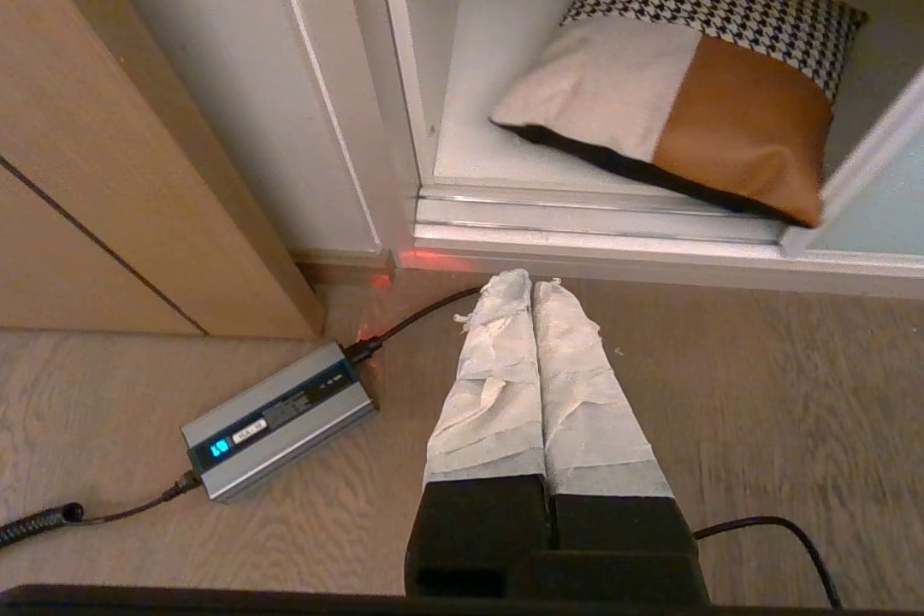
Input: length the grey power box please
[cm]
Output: Around 21.1cm, longest side.
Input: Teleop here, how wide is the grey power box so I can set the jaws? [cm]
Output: I'd estimate 10.2cm.
